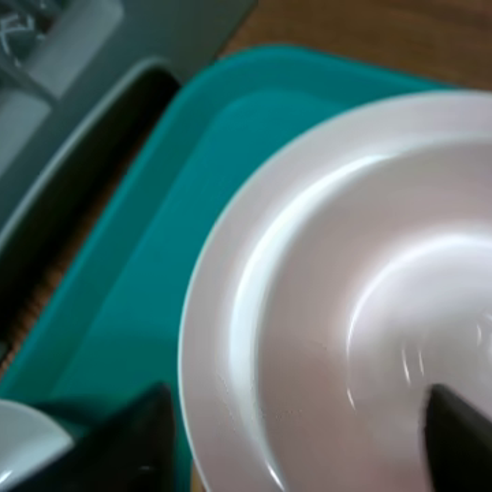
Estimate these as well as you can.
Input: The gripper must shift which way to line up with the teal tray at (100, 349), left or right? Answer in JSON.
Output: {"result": "left"}
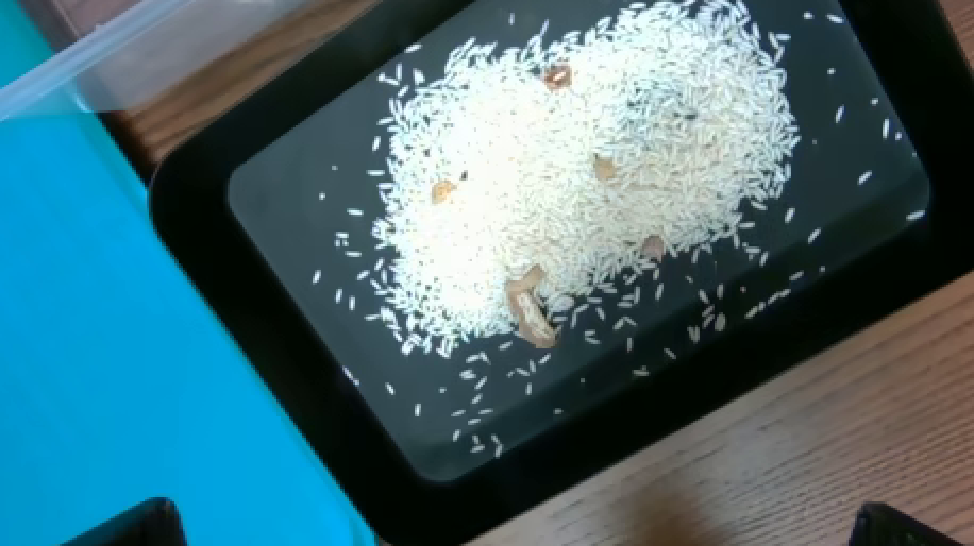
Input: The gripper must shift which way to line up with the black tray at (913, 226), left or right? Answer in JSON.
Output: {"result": "right"}
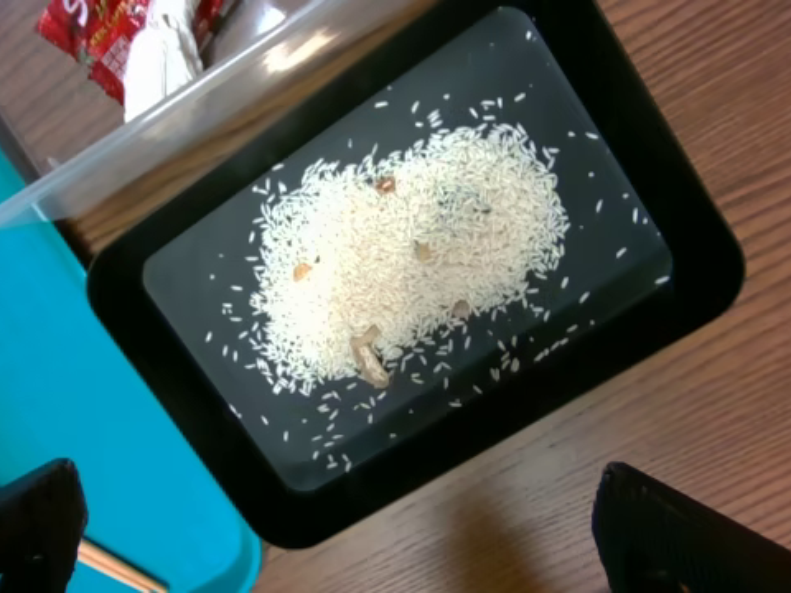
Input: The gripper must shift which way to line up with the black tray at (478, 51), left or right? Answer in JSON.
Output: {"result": "right"}
